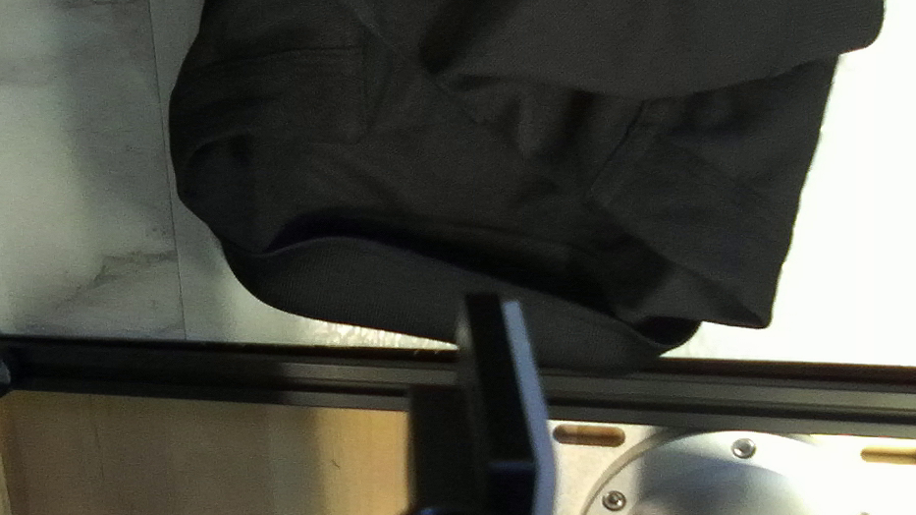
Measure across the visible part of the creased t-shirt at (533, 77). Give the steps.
True size ≈ 21.4 cm
Edges: (179, 77), (831, 77)
Size in the image = 831 − 179 = 652 px
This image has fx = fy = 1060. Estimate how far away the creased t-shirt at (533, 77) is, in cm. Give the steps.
Distance from the camera = focal length × true size ÷ size in the image = 1060 × 21.4 ÷ 652 = 34.8 cm
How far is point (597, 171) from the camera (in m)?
0.355
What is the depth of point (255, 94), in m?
0.342
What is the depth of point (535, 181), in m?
0.374
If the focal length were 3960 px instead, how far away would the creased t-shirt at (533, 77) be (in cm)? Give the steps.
Distance from the camera = focal length × true size ÷ size in the image = 3960 × 21.4 ÷ 652 = 130.0 cm
